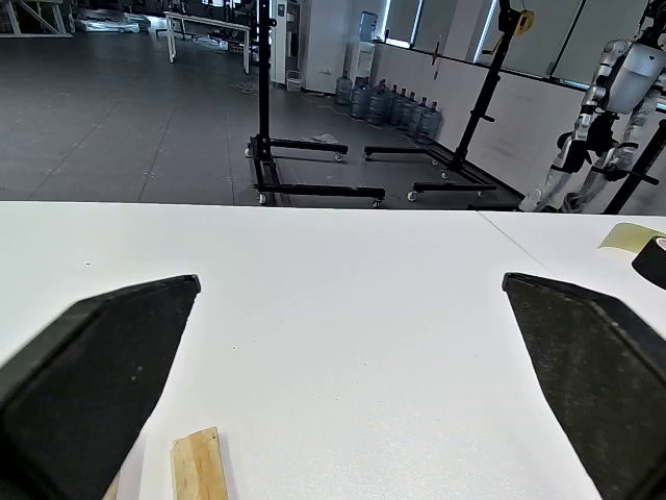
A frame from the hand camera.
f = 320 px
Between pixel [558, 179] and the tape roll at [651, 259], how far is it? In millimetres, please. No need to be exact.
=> 1305 mm
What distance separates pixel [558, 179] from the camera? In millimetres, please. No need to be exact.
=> 1546 mm
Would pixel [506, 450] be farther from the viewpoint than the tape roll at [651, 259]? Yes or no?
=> no
